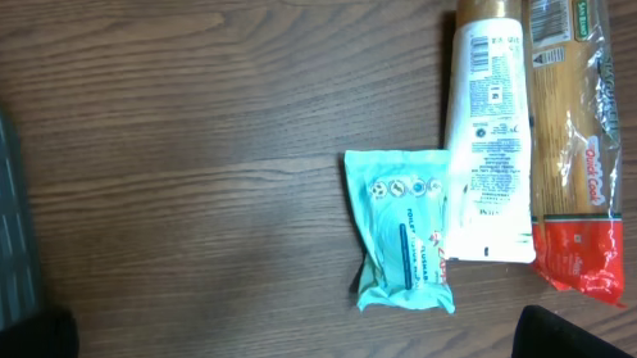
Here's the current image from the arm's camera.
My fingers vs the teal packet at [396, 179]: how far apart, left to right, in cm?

8.3 right

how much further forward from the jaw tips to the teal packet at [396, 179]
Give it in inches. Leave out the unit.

8.7

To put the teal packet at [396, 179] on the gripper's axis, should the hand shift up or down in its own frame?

down

